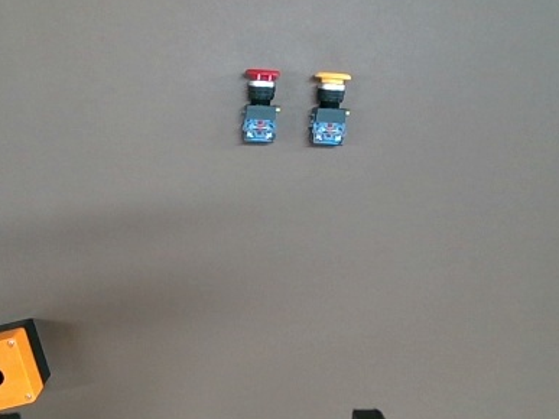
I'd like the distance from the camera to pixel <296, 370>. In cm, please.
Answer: 68.0
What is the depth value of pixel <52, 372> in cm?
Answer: 64.6
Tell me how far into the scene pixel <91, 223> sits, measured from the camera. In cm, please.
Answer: 62.4
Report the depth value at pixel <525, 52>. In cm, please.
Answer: 64.9
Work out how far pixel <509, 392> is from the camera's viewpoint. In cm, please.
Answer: 71.6
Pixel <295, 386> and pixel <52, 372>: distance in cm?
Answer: 29.5
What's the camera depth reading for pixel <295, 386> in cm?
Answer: 68.3
